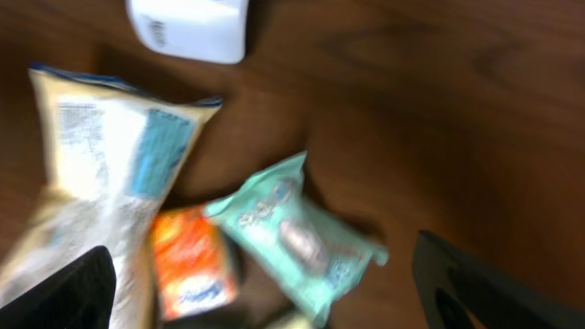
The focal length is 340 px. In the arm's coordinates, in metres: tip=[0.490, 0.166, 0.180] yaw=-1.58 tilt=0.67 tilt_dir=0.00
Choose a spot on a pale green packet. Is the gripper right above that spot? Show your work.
Pale green packet: pixel (311, 251)
Going straight down, the gripper lands at: (255, 246)
Error right in the image: about 0.039 m
Error up in the image: about -0.004 m
Image right, in the arm's axes = (cos(yaw), sin(yaw)) = (cos(-1.58), sin(-1.58)) = (-0.009, -1.000)
Image up, in the arm's axes = (-sin(yaw), cos(yaw)) = (1.000, -0.009)
Move = error right * image right + error up * image up = 0.039 * (-0.009, -1.000) + (-0.004) * (1.000, -0.009) = (-0.004, -0.039) m
Target = tip + move = (0.490, 0.166) + (-0.004, -0.039) = (0.486, 0.127) m
Distance to move = sqrt((-0.004)^2 + (-0.039)^2) = 0.039 m
Lined up (within 0.02 m)? 0.039 >= 0.02, so no
